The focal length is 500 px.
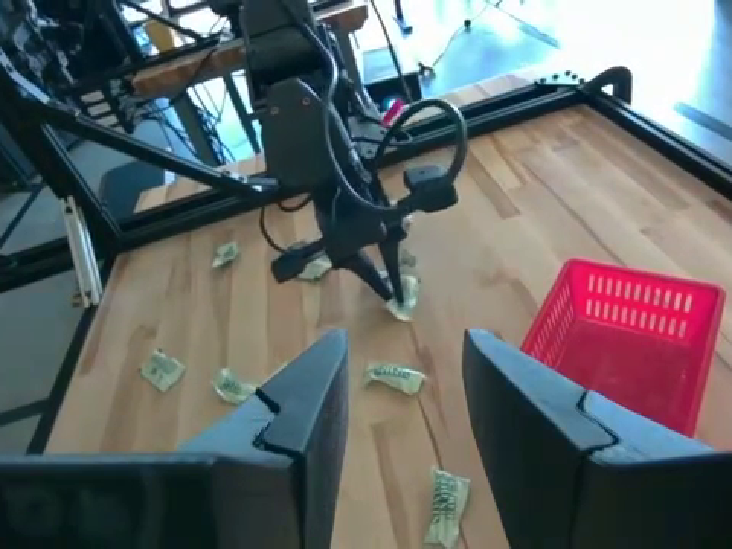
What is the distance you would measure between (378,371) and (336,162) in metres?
0.185

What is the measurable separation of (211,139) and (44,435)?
1.589m

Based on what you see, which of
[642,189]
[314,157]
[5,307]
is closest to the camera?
[314,157]

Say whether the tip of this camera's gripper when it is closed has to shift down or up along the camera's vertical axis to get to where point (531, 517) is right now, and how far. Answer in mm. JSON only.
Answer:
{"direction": "down", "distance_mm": 20}

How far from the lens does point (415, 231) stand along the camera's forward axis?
0.592 metres

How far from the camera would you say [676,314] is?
0.380 m

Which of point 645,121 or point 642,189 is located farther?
point 645,121

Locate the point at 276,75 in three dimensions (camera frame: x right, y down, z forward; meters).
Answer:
(-0.075, -0.167, 0.414)

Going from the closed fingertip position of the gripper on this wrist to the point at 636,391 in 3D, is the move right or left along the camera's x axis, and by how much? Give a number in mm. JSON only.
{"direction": "right", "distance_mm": 191}

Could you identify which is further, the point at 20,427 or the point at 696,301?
the point at 20,427

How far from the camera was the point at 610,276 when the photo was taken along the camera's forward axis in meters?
0.397

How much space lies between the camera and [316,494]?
7.0 centimetres

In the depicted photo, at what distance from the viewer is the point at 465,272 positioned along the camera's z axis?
0.516 m

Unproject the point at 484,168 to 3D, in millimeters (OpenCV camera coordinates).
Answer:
(157, -141, 657)

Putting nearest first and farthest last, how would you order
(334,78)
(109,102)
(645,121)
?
(334,78) → (645,121) → (109,102)

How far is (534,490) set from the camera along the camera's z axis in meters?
0.075

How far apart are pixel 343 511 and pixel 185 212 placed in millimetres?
537

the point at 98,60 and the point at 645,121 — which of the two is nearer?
the point at 645,121

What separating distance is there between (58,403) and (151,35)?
1586 millimetres

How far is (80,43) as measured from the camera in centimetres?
167.7

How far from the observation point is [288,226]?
67.2cm

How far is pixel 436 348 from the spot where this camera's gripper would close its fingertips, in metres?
0.350

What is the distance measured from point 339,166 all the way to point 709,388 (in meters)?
0.317

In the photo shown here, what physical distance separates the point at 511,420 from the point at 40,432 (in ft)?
1.846

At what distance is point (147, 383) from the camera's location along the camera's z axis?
515 mm

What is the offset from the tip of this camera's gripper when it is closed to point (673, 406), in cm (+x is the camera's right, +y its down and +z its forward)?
(20.8, 7.6, 24.1)

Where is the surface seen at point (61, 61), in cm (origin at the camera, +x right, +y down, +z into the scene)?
(-98.7, -69.1, 159.9)
